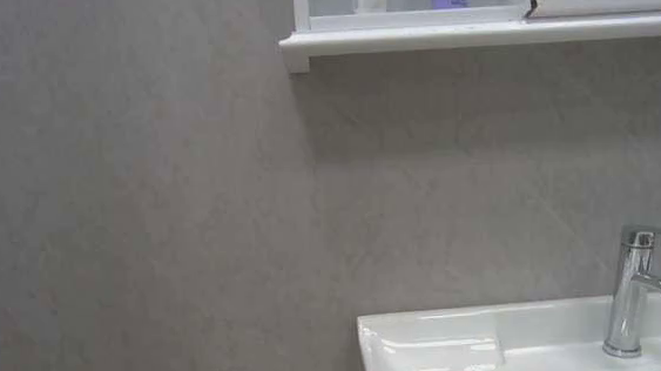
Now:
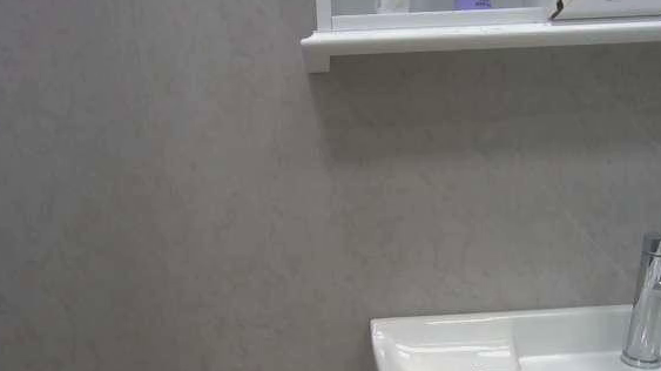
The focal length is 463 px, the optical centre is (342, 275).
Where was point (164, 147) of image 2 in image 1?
[147, 150]
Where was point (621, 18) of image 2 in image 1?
[594, 15]
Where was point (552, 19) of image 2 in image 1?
[526, 17]
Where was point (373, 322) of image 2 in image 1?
[360, 319]
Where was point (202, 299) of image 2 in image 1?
[189, 301]
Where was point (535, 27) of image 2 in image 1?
[511, 25]
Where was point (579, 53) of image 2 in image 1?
[555, 49]
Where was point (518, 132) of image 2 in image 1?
[498, 128]
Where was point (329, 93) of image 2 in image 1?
[310, 93]
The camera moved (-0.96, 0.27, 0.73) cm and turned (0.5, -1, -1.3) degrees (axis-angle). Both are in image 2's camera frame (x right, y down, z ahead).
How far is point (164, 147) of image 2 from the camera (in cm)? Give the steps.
In image 1: (147, 150)
Lens distortion: small
Corrected for the turn = (147, 150) rotated by (-0.5, 1, 1.3) degrees = (160, 151)
Disparity in x = 160 − 164 = -4 px, too small to triangulate
Depth ≈ 66.6 cm
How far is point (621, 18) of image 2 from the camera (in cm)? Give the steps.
In image 1: (594, 15)
Lens distortion: small
Corrected for the turn = (594, 15) rotated by (-0.5, 1, 1.3) degrees = (609, 24)
Disparity in x = 609 − 621 = -12 px
Pixels from centre = 609 − 342 = 267 px
Depth = (focal length × move right − pixels from centre × move ahead) ÷ disparity = (463 × (-0.96) − 267 × 0.73) ÷ (-12) = (-444.48 − 194.91) ÷ (-12) = -639.39 ÷ (-12) = 53.3 cm
